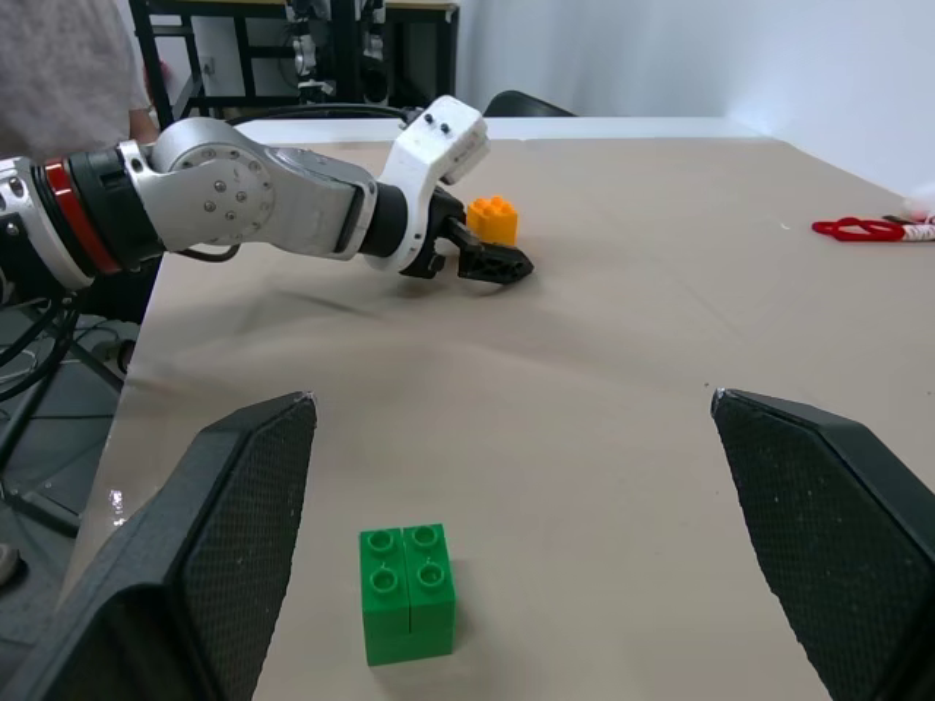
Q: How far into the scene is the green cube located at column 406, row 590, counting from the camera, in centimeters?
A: 18.8cm
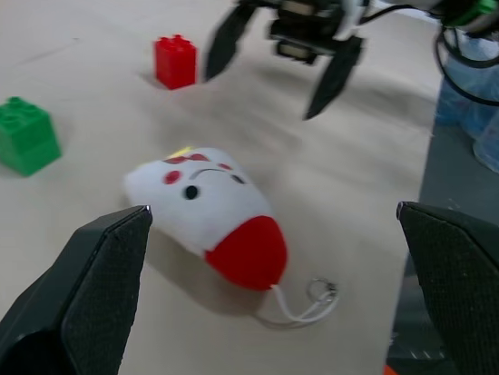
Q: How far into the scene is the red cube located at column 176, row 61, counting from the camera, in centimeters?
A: 33.3cm
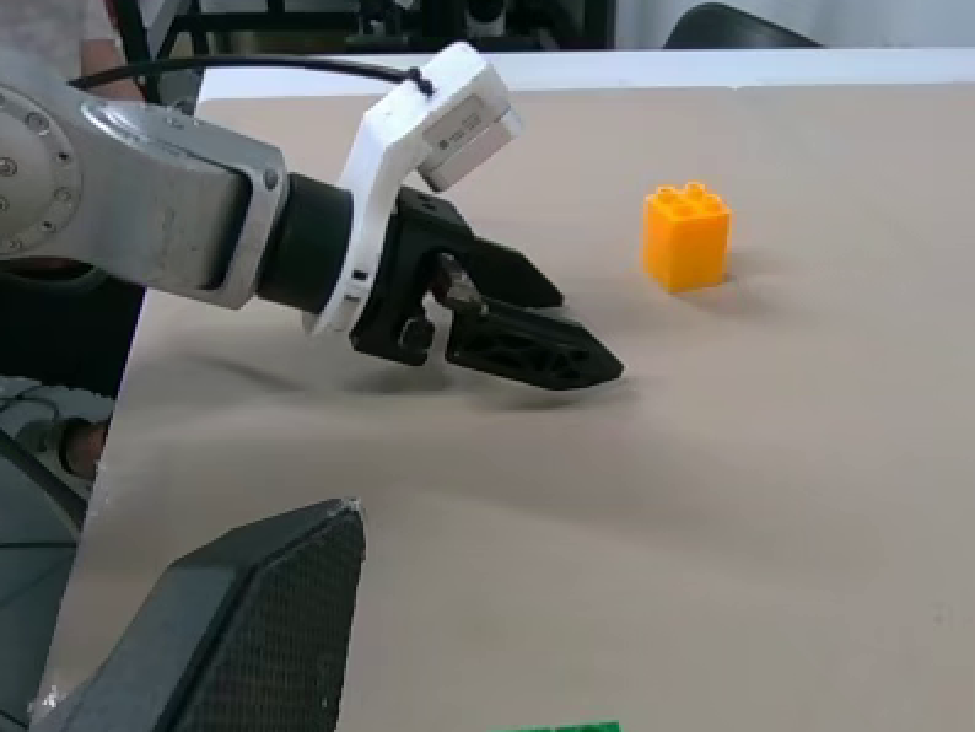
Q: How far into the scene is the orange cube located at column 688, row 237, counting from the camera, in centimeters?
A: 45.5cm
